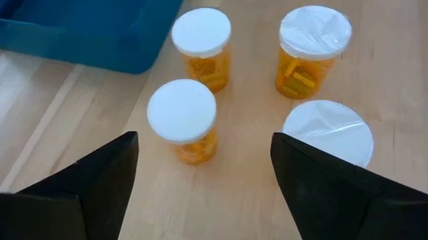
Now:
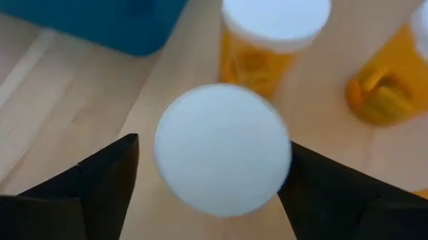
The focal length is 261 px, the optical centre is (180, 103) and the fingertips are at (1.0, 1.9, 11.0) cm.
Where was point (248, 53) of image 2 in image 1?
[191, 62]
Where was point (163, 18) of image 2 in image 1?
[147, 48]
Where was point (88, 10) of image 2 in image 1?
[101, 49]
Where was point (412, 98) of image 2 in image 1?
[314, 78]
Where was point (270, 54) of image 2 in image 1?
[199, 59]
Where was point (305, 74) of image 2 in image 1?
[248, 72]
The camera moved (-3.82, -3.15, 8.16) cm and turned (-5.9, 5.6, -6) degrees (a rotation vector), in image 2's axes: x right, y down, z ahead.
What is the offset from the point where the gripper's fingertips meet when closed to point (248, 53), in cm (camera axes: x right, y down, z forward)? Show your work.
In image 1: (191, 62)
Lens distortion: small
With the camera's turn undone = (191, 62) rotated by (5.9, -5.6, 6) degrees = (171, 34)
Parallax in x = 171 - 248 = -77 px
Pixels from centre = 171 - 180 = -9 px
Depth = (focal length * move right - pixels from centre * move ahead) / parallax = (261 * (-3.82) - (-9) * 8.16) / (-77) = (-997.02 - (-73.44)) / (-77) = -923.58 / (-77) = 12.0 cm
Right of the camera = (x - centre x) * depth / focal length = (248 - 180) * 12.0 / 261 = 3.1 cm
Down from the camera = (y - centre y) * depth / focal length = (53 - 103) * 12.0 / 261 = -2.3 cm
From the fingertips = (right, down, depth) - fingertips = (3.1, -2.3, 12.0) - (1.0, 1.9, 11.0) = (2.1, -4.2, 1.0) cm
Between the fingers? no
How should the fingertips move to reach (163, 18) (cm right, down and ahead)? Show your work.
In image 1: (147, 48)
Lens distortion: small
With the camera's turn undone = (147, 48) rotated by (5.9, -5.6, 6) degrees = (127, 13)
Parallax in x = 127 - 163 = -36 px
Pixels from centre = 127 - 180 = -53 px
Depth = (focal length * move right - pixels from centre * move ahead) / parallax = (261 * (-3.82) - (-53) * 8.16) / (-36) = (-997.02 - (-432.48)) / (-36) = -564.54 / (-36) = 15.7 cm
Right of the camera = (x - centre x) * depth / focal length = (163 - 180) * 15.7 / 261 = -1.0 cm
Down from the camera = (y - centre y) * depth / focal length = (18 - 103) * 15.7 / 261 = -5.1 cm
From the fingertips = (right, down, depth) - fingertips = (-1.0, -5.1, 15.7) - (1.0, 1.9, 11.0) = (-2.0, -7.0, 4.7) cm
Between the fingers? no
